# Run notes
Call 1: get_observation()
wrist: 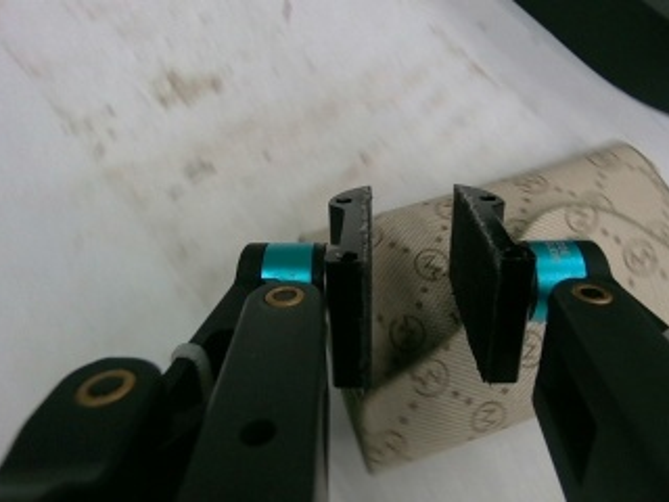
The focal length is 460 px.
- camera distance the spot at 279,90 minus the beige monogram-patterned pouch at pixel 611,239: 4.5 cm
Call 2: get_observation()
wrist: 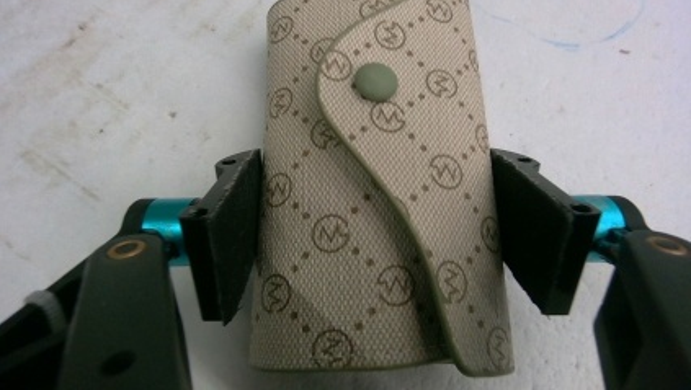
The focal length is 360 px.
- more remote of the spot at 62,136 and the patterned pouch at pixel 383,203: The spot at 62,136
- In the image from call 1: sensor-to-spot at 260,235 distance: 13.7 cm
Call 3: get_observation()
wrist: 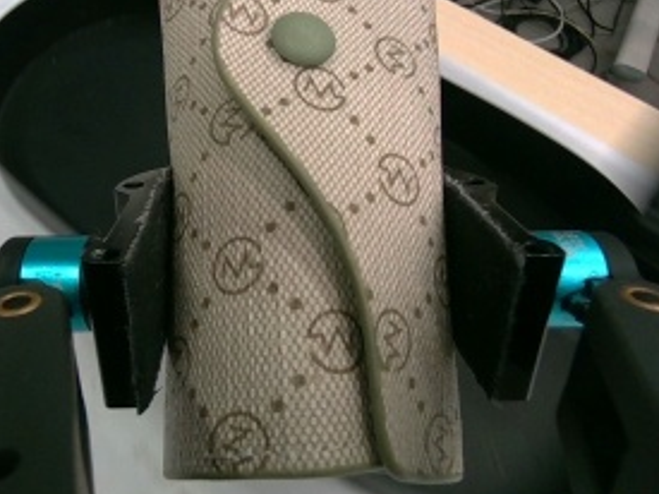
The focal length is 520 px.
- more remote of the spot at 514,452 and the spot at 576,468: The spot at 514,452
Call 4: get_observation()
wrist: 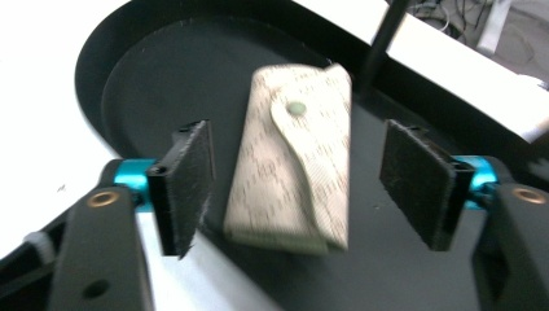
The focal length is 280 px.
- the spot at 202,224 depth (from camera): 14.6 cm
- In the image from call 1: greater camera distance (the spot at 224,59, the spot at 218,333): The spot at 224,59
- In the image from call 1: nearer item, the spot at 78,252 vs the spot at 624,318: The spot at 624,318
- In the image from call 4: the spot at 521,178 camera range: 15.6 cm
